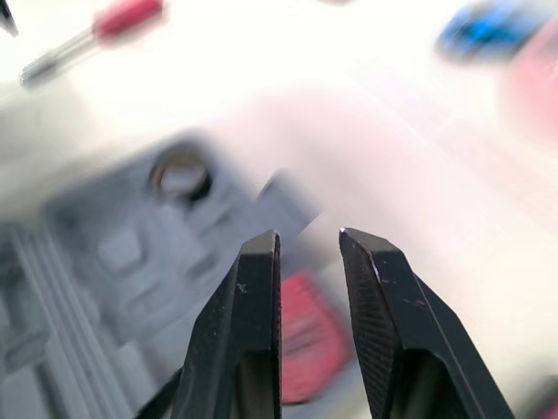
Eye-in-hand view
point 23,70 distance from lens:
0.325 m.
point 251,329 depth value:
0.061 m.
spatial distance point 23,70 to point 276,244:
0.361 m.
point 384,103 depth:
0.304 m.
